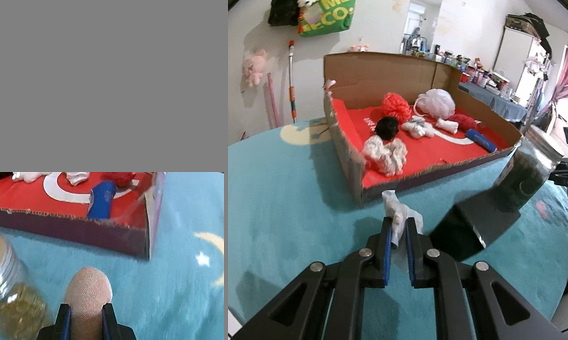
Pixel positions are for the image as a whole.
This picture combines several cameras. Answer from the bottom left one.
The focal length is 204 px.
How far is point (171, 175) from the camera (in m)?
0.266
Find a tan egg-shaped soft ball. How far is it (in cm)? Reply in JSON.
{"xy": [88, 301], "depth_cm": 11.4}
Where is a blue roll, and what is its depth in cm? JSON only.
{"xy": [102, 200], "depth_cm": 20.2}
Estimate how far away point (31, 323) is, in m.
0.120
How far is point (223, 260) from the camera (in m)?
0.158
